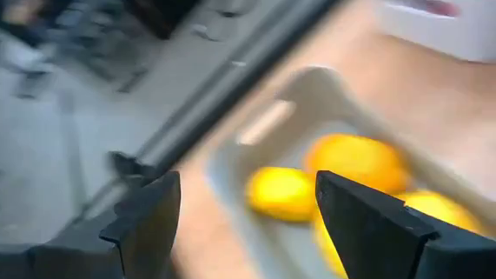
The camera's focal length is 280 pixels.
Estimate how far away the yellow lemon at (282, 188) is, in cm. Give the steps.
Real size ≈ 4.6 cm
Endpoints: (280, 218), (284, 168)
Size in the image = √((284 - 280)² + (218 - 168)²) = 50 px
Distance from the camera = focal length · real size / size in the image = 280 · 4.6 / 50 = 25.8 cm
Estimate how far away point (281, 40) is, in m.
0.37
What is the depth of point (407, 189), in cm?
22.8
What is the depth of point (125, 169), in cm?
41.5
